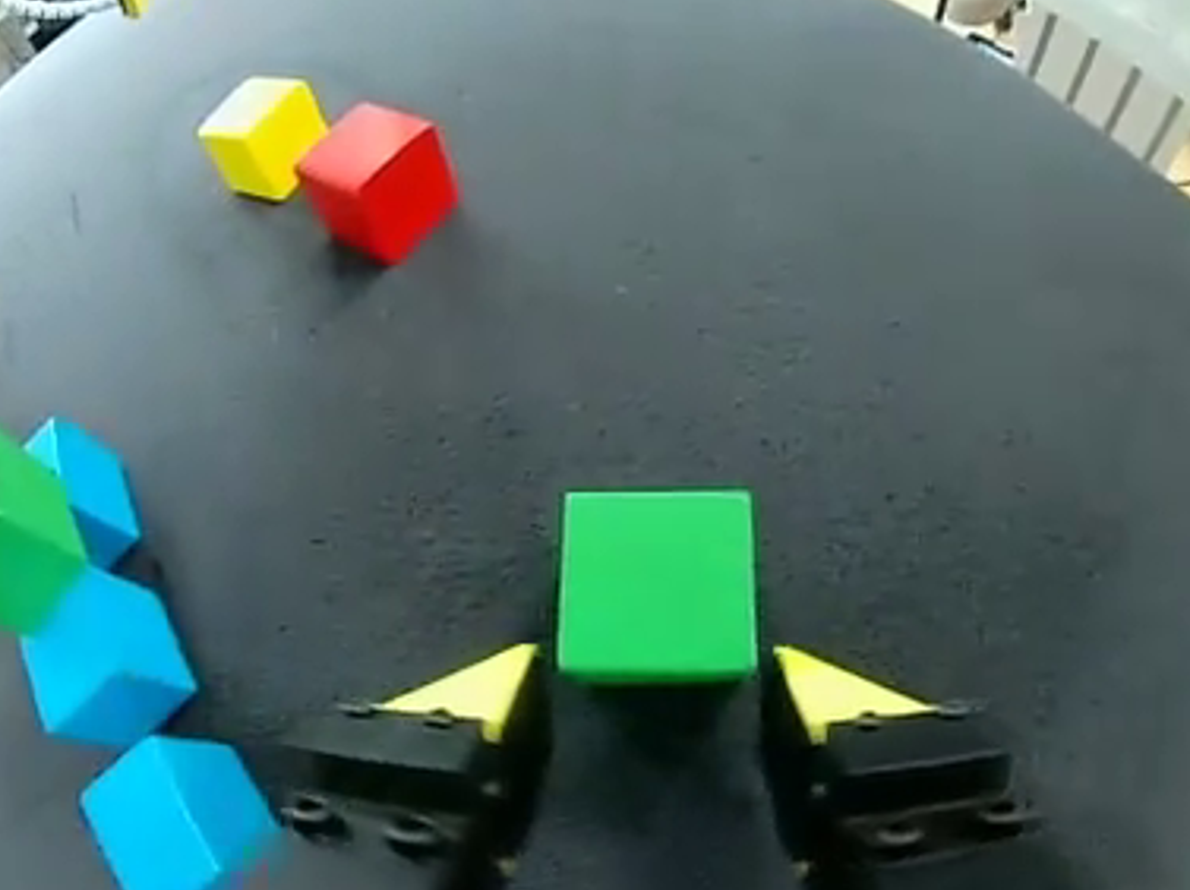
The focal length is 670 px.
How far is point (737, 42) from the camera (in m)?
0.220
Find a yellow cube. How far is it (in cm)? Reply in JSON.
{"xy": [266, 121], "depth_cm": 17.0}
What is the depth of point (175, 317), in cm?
17.3
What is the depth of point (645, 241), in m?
0.174
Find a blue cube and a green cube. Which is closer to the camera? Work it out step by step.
Blue cube: at (175, 815), depth: about 8.2 cm
Green cube: at (654, 563), depth: about 10.5 cm
Depths: 8.2 < 10.5
Answer: blue cube
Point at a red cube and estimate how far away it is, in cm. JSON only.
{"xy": [380, 178], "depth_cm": 15.3}
